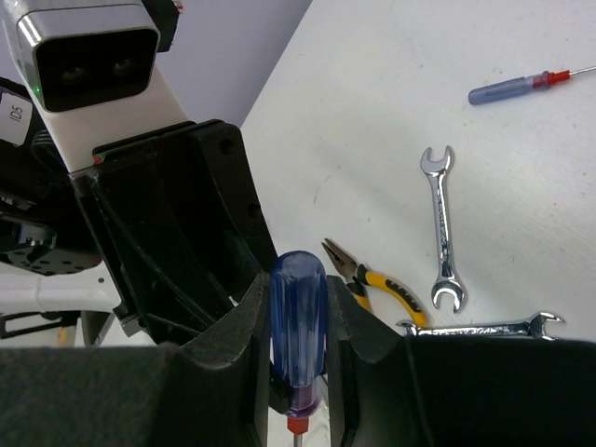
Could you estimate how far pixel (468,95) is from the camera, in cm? 36.7
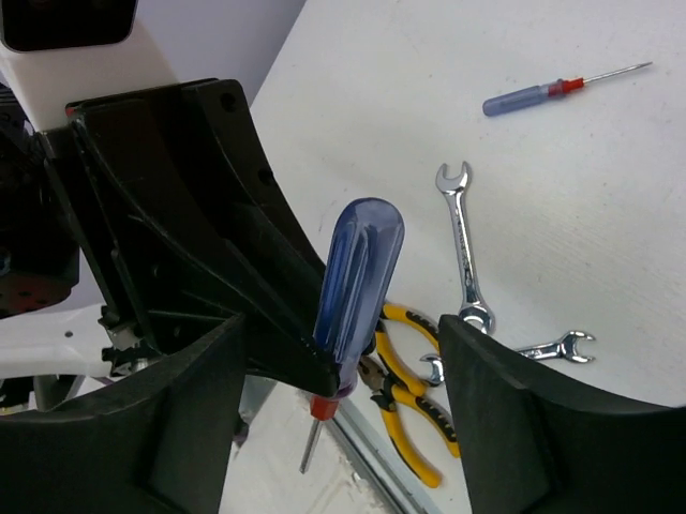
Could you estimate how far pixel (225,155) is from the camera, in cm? 16.1
